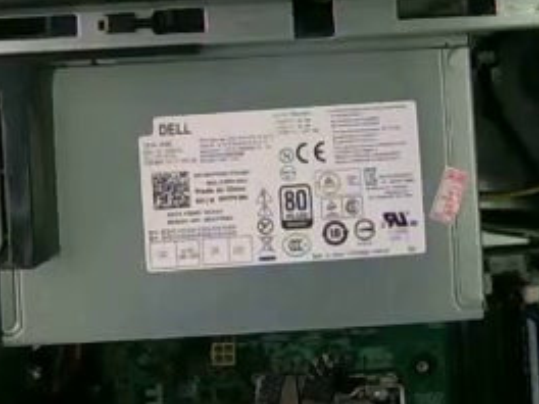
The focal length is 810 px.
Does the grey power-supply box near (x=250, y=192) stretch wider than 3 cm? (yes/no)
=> Yes.
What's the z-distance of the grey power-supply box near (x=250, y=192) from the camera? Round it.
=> 0.22 m.
